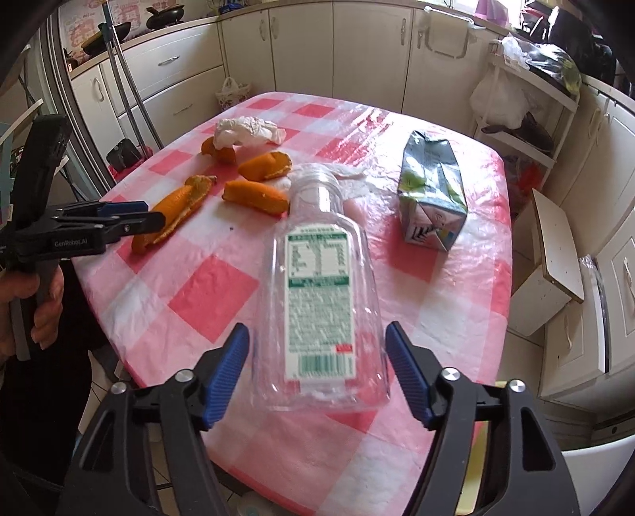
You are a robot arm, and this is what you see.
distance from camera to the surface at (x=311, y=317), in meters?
Around 0.106 meters.

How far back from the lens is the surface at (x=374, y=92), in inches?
I'd estimate 31.4 inches.

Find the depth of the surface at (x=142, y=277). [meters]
Depth: 0.163 meters.

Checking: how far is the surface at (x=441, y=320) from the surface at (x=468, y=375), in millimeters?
40 millimeters

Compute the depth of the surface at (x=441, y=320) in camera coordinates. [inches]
It's about 5.5 inches away.

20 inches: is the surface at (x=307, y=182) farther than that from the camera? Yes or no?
No.

